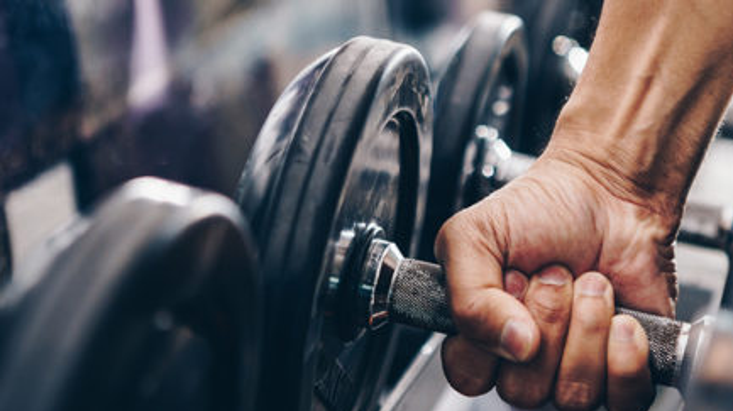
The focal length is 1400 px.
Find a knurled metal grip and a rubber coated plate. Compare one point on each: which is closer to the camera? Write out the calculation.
Knurled metal grip: at (435, 315), depth ≈ 63.5 cm
Rubber coated plate: at (471, 109), depth ≈ 77.4 cm
Comparison: 63.5 < 77.4
Closer: knurled metal grip
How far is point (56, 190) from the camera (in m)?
0.83
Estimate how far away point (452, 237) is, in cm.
64.9
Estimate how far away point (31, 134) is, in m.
0.79
